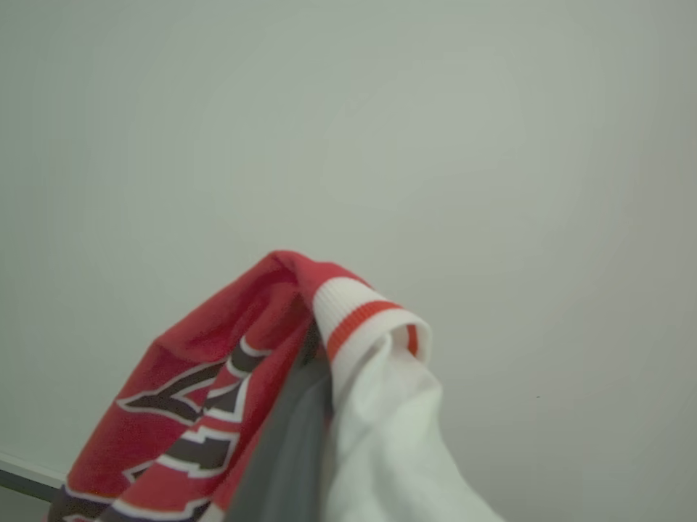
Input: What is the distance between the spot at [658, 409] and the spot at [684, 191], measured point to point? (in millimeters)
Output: 382 mm.
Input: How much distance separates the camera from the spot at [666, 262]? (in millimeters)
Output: 618 mm.
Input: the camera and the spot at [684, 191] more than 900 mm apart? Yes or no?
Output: No.
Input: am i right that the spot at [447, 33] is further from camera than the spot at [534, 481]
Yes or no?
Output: No.
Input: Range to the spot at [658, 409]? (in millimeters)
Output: 596 mm.
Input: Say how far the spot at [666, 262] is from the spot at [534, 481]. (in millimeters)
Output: 507 mm.
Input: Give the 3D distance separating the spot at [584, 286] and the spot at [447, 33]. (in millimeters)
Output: 493 mm.
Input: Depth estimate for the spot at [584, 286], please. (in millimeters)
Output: 636 mm.
